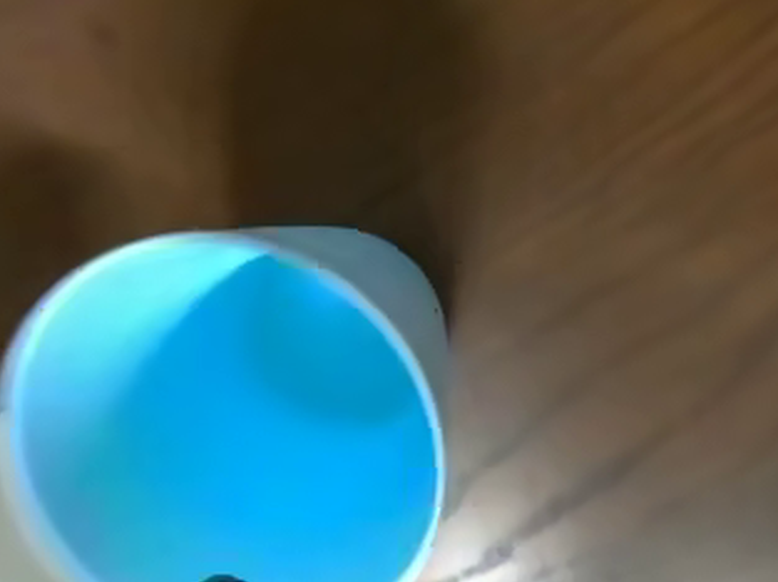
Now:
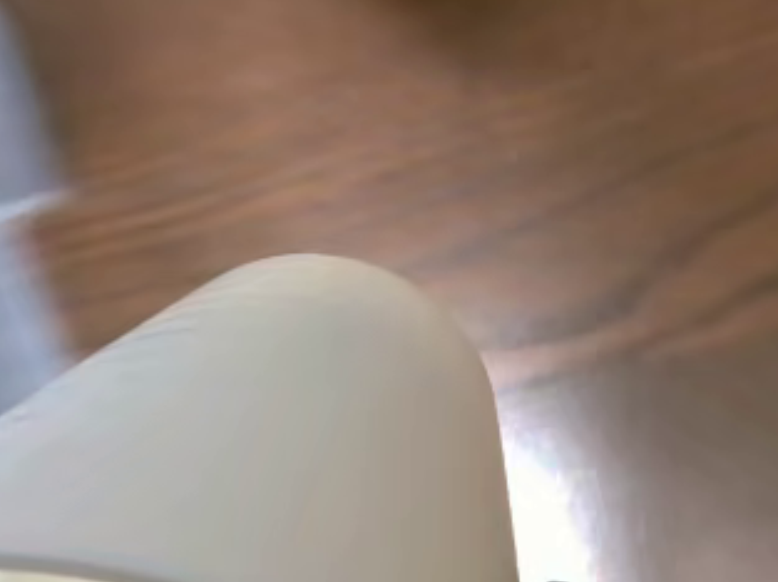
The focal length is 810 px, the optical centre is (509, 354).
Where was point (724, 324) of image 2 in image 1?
[520, 558]
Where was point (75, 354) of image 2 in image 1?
out of view
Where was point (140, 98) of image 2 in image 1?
out of view
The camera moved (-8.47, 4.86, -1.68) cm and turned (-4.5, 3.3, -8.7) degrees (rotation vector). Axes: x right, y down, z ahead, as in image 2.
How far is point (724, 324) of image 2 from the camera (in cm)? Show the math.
Match in image 1: (520, 558)
Lens distortion: small
With the camera's turn undone = (520, 558) rotated by (4.5, -3.3, 8.7) degrees = (448, 488)
Shift in x = 448 - 724 = -276 px
Pixels from centre = 448 - 509 = -61 px
Depth = (focal length * move right - pixels from centre * move ahead) / shift = (810 * (-8.47) - (-61) * (-1.68)) / (-276) = (-6860.7 - 102.48) / (-276) = -6963.18 / (-276) = 25.2 cm
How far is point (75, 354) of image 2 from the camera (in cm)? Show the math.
Match in image 1: out of view, so can't triangulate
Depth by eye ~ 26.3 cm
